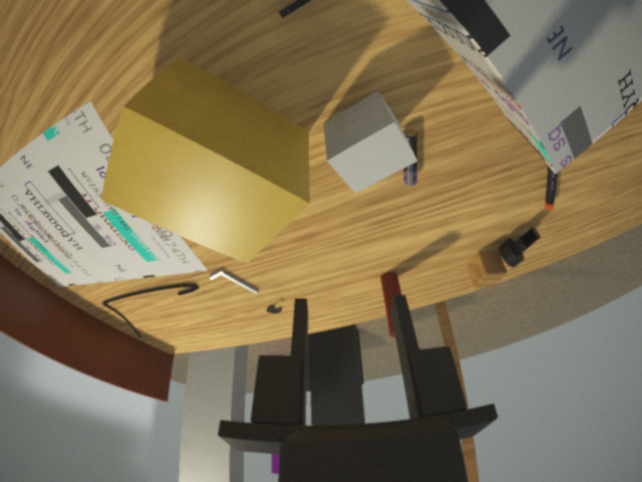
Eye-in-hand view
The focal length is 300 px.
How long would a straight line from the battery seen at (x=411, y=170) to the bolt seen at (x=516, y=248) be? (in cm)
About 17.0 cm apart.
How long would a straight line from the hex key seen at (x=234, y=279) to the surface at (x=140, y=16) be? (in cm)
About 26.5 cm apart.
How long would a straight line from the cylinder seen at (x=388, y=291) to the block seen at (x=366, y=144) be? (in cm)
About 19.8 cm apart.
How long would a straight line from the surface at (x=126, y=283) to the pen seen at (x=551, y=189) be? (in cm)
About 49.4 cm apart.
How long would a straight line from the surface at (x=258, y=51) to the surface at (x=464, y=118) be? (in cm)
About 14.2 cm apart.
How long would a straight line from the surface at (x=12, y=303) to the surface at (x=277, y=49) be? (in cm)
About 52.0 cm apart.
